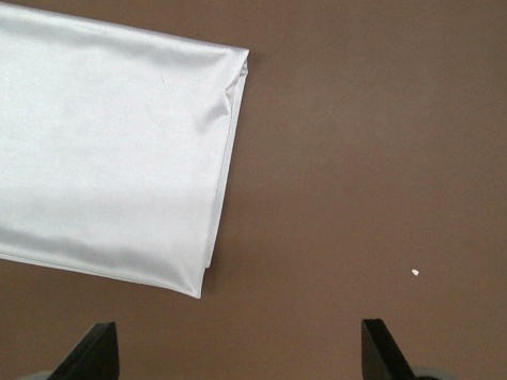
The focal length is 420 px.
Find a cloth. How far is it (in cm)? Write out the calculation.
Location: (62, 140)
Endpoints: (40, 265), (87, 21)
Size in the image = √((87 - 40)² + (265 - 21)²) = 248 px
Actual size ≈ 34.4 cm
Distance = focal length × actual size / size in the image = 420 × 34.4 / 248 = 58.3 cm
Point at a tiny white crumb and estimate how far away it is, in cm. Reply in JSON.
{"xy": [414, 271], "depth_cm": 58.7}
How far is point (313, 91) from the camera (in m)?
0.575
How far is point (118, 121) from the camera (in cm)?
57.0
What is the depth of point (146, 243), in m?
0.574
